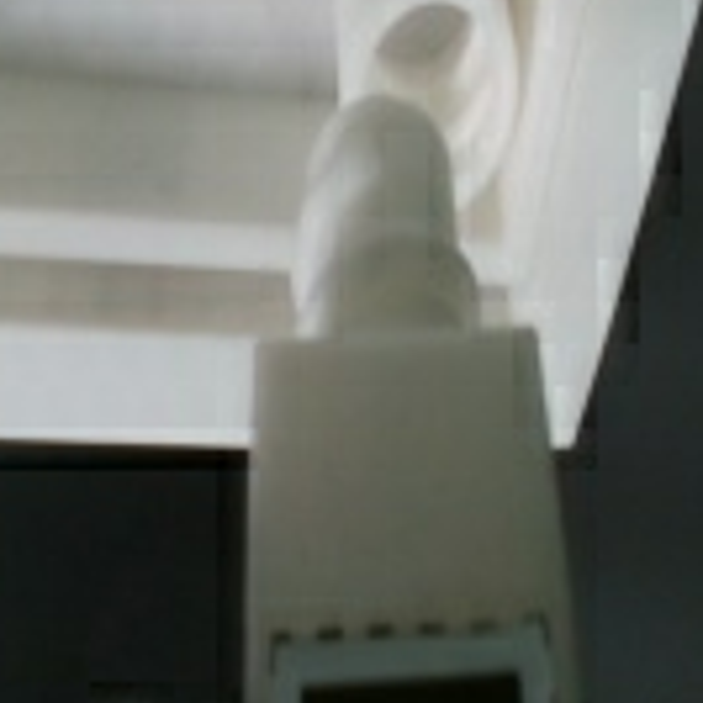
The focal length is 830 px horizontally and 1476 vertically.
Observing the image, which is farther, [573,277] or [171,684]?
[171,684]

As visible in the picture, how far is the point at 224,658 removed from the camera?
0.272 metres

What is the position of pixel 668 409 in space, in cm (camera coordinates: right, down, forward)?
(9.0, 0.9, 23.8)

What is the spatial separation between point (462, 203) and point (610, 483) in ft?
0.349

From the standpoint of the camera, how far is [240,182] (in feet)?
0.553

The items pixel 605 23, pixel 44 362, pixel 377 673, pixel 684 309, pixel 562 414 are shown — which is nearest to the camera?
pixel 377 673

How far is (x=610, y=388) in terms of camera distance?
0.763 feet

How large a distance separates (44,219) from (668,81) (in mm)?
118

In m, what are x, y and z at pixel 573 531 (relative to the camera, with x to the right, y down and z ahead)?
(0.068, 0.031, 0.257)

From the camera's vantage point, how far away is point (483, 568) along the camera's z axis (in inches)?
3.04

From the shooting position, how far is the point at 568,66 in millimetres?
153

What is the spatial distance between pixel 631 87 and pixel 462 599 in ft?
0.321

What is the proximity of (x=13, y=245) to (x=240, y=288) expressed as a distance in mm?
44

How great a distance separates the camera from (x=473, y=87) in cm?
16.2

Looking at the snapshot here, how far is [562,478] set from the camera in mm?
246

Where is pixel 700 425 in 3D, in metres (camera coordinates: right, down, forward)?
(0.101, 0.012, 0.242)

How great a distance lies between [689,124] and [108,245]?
0.133m

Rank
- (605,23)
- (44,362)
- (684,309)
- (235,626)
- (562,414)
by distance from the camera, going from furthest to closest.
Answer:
(235,626), (684,309), (562,414), (44,362), (605,23)

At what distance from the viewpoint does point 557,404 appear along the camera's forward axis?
0.629 ft

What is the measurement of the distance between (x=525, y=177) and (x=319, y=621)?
0.102 m

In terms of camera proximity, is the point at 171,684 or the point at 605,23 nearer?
the point at 605,23

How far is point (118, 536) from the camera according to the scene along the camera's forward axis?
24.4 centimetres

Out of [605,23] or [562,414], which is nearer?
[605,23]
